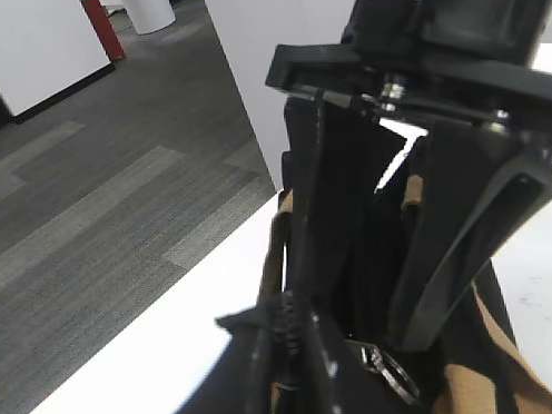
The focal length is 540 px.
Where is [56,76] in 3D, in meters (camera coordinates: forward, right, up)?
(3.499, -1.397, 0.831)

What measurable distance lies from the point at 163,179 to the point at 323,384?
88.92 inches

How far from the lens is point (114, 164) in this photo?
8.368 ft

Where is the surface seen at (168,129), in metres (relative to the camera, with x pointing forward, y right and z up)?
(2.673, -0.525, 0.378)

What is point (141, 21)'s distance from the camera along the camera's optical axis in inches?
173.50

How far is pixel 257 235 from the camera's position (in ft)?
1.79

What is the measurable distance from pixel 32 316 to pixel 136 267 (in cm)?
37.0

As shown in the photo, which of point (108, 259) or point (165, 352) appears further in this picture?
point (108, 259)

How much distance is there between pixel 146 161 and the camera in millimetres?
2465

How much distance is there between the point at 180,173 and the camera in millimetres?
2284

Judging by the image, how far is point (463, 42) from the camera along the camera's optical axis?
0.484 ft

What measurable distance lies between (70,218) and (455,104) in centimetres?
230.9

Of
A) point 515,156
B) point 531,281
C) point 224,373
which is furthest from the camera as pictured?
point 531,281

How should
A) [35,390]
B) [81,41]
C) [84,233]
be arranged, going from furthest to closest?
[81,41]
[84,233]
[35,390]

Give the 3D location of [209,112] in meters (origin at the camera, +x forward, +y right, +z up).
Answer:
(2.675, -0.324, 0.461)

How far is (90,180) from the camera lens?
2496 millimetres

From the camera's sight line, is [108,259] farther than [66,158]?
No

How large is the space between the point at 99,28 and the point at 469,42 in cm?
405.7

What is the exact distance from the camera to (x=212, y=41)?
356.2 cm

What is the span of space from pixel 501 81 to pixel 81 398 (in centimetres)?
42.7

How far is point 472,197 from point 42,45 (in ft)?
12.23

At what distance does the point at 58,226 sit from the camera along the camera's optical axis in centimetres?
225.7
